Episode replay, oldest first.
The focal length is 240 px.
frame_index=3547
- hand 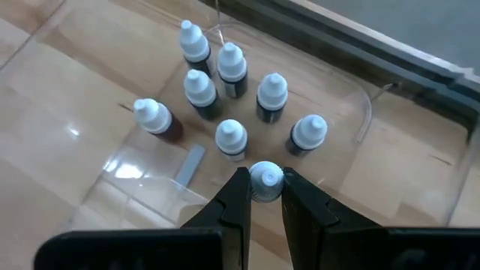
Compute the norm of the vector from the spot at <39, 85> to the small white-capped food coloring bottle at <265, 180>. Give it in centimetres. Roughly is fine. 20 cm
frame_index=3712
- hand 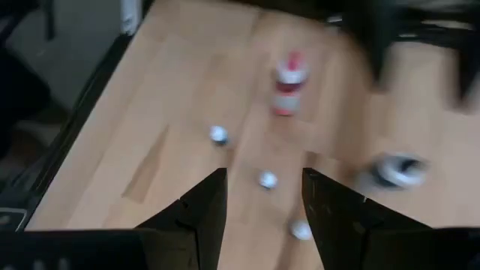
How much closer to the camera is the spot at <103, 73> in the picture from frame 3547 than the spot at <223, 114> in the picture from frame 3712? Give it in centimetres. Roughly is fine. 16 cm
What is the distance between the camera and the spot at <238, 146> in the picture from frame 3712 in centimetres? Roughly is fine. 33 cm
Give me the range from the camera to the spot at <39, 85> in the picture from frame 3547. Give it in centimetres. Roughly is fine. 19 cm
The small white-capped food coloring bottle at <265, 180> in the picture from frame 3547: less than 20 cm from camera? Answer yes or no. yes
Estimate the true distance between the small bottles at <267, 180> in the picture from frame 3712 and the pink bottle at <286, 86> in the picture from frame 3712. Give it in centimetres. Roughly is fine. 11 cm
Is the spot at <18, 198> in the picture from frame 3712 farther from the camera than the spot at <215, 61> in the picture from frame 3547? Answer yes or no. yes
